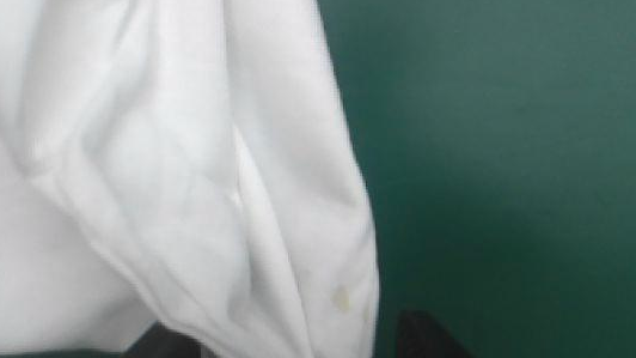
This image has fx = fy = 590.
* **the wrinkled cloth at (228, 212) vertical misalignment, end effector frame (m; count down as positive):** -0.026
* **gripper approach distance the wrinkled cloth at (228, 212) (m):** 0.013
* **side shift to align with the wrinkled cloth at (228, 212) (m; use signs: + is right):** -0.014
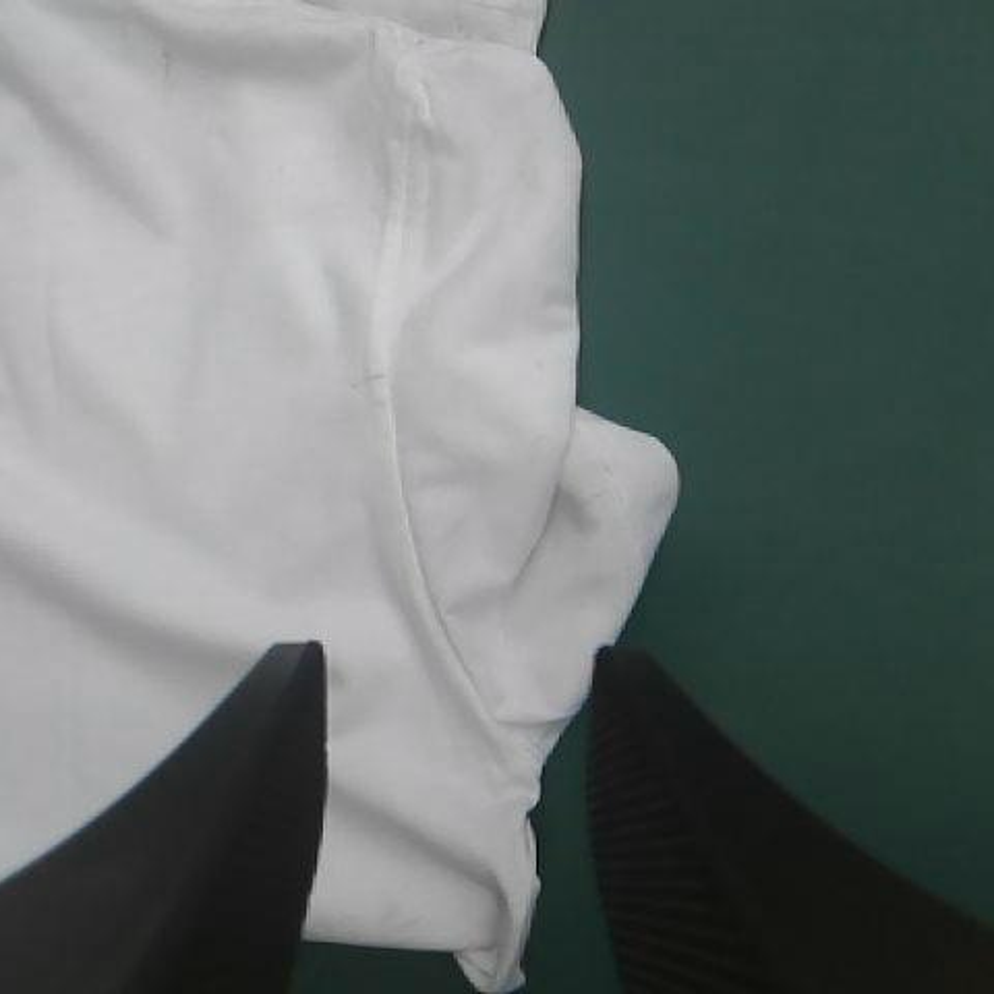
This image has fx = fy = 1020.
* **the wrinkled cloth at (183, 295) vertical misalignment, end effector frame (m; count down as positive):** -0.002
* **gripper approach distance the wrinkled cloth at (183, 295) (m):** 0.226
* **side shift to align with the wrinkled cloth at (183, 295) (m; positive means right):** -0.087
